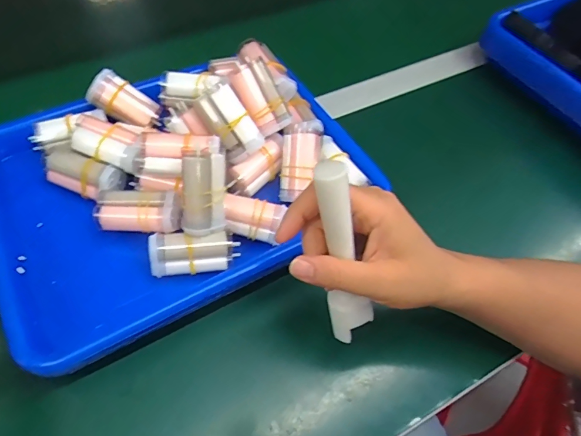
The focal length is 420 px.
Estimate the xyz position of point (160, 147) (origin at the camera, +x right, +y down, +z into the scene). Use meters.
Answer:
(-0.105, -0.057, 0.329)

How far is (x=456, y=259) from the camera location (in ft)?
0.925

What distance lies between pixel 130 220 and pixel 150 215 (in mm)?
18

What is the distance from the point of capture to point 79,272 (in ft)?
1.136

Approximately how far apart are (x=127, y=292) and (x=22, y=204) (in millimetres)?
126

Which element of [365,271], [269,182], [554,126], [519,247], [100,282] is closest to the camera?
[365,271]

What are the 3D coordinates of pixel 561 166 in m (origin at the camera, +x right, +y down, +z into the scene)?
(0.311, -0.059, 0.507)

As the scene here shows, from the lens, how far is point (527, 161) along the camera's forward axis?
20.70 inches

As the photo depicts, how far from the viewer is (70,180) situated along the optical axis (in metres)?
0.352

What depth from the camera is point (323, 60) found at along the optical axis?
118.4 cm

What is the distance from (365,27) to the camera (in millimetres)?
1079

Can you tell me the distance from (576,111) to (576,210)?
4.46 inches

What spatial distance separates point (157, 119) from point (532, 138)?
1.409 ft

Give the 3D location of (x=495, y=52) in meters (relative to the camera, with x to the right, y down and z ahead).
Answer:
(0.248, -0.202, 0.528)

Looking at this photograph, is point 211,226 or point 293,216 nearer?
point 293,216

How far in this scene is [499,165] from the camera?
546mm

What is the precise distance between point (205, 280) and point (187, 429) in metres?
0.176

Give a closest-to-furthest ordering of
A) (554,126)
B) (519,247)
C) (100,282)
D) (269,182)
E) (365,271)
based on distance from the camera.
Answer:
(365,271)
(100,282)
(269,182)
(554,126)
(519,247)

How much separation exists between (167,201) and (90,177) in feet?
0.263

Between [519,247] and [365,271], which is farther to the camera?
[519,247]

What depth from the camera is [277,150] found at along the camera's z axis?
1.266 feet

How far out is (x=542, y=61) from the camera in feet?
1.610

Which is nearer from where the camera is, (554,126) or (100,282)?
(100,282)
